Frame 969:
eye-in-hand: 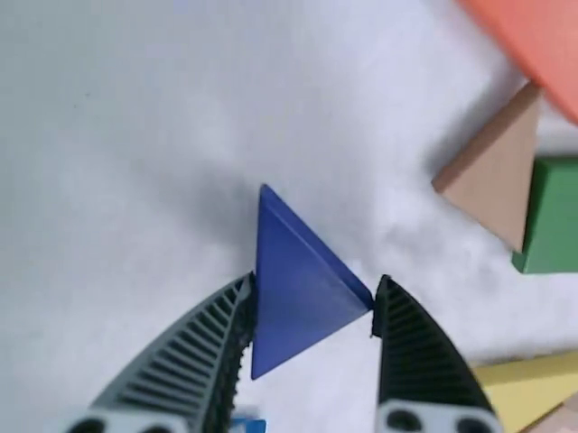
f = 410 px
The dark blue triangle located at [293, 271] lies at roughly 116 mm from the camera.
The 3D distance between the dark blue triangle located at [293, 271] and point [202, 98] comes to 54 mm.
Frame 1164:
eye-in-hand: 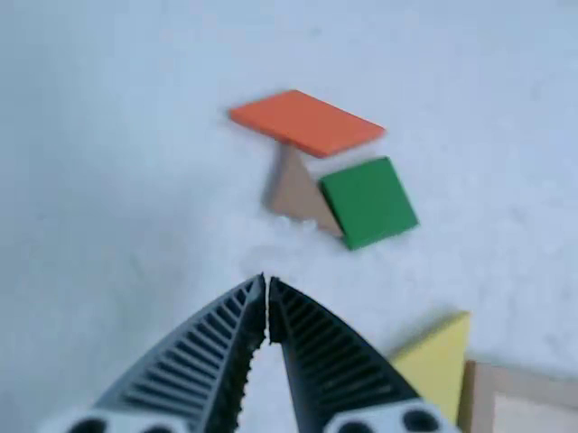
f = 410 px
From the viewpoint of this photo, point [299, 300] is 117 mm away.
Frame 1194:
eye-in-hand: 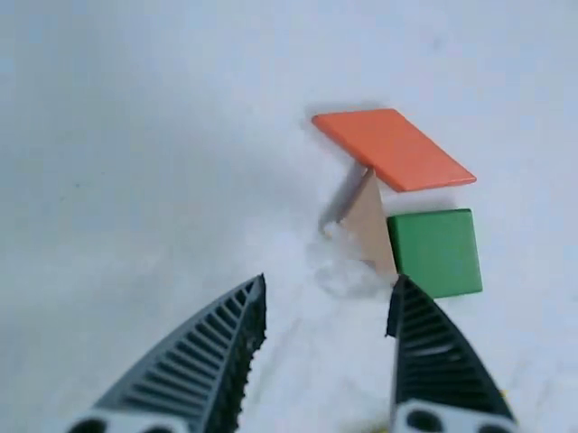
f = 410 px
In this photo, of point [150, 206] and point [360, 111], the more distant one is point [360, 111].
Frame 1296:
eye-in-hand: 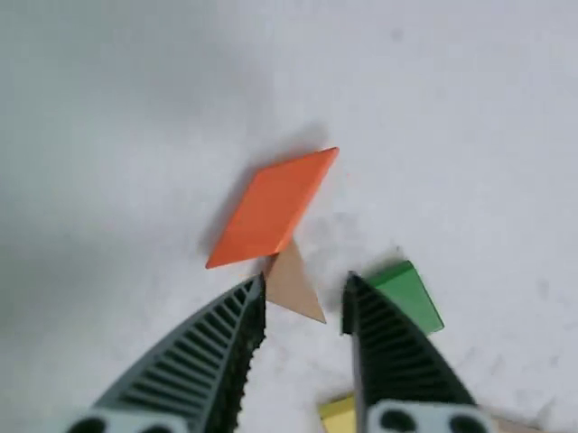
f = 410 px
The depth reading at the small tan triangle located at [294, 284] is 185 mm.
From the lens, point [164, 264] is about 187 mm away.
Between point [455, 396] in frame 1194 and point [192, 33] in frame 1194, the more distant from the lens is point [192, 33] in frame 1194.
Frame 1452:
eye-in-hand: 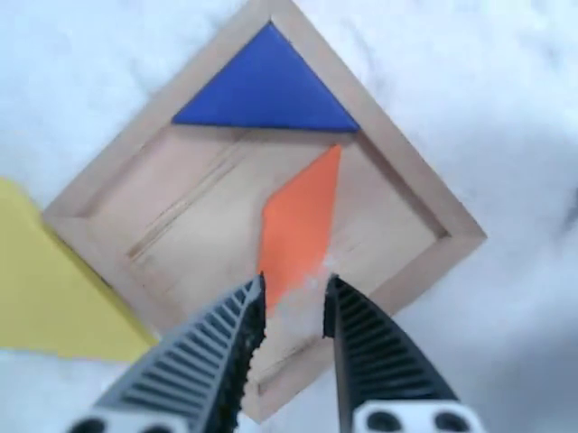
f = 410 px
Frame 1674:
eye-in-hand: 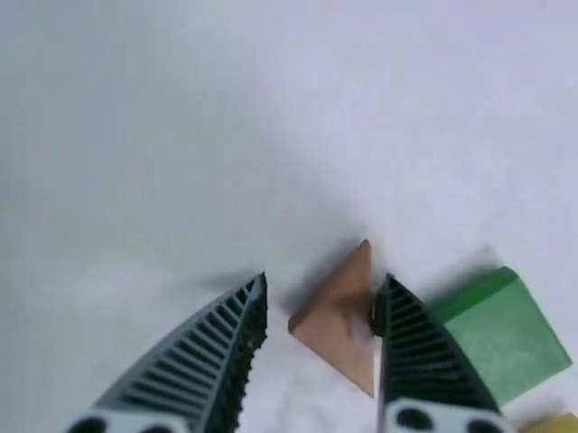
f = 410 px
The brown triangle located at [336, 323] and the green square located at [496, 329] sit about 46 mm from each other.
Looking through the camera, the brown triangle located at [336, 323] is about 124 mm away.
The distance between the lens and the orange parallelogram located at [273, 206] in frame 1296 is 167 mm.
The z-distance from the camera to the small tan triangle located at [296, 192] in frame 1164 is 188 mm.
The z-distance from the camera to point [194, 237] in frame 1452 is 155 mm.
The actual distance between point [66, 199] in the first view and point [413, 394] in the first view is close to 105 mm.
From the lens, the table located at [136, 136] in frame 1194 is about 165 mm away.
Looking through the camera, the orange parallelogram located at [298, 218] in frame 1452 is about 150 mm away.
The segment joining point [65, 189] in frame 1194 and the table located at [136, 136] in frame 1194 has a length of 33 mm.
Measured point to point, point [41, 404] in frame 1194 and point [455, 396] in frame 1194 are 144 mm apart.
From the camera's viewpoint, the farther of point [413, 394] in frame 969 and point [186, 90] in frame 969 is point [186, 90] in frame 969.
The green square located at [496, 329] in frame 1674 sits 119 mm from the camera.
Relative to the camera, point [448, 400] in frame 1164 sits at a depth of 169 mm.
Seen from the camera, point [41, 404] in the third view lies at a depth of 151 mm.
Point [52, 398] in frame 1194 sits 152 mm from the camera.
